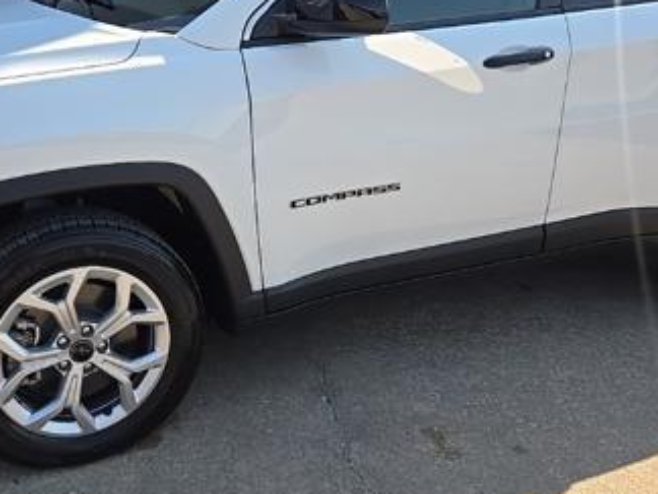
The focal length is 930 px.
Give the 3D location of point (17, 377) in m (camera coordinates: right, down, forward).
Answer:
(-0.90, 0.38, 2.69)

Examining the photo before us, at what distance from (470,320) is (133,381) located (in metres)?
1.61

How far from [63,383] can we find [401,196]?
1.23 m

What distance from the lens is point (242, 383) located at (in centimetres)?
341

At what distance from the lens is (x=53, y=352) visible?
8.96 feet

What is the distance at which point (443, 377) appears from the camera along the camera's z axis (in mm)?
3510

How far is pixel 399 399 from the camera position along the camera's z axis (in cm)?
335

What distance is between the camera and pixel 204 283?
308cm

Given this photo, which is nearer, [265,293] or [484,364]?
[265,293]

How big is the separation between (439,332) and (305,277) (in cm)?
95

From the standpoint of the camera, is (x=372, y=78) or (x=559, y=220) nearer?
(x=372, y=78)

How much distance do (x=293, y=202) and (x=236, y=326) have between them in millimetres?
454

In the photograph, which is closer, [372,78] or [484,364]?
[372,78]

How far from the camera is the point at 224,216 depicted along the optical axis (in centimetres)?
284

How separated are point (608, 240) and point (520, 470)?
112 cm

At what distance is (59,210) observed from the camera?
106 inches

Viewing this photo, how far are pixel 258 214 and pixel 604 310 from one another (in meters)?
1.90

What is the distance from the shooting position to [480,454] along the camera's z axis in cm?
305

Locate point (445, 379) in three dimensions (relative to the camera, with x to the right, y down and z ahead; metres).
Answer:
(0.42, 0.48, 3.50)

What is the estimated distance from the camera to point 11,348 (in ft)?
8.70

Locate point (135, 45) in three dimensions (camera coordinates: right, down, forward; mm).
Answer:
(-582, -603, 2732)
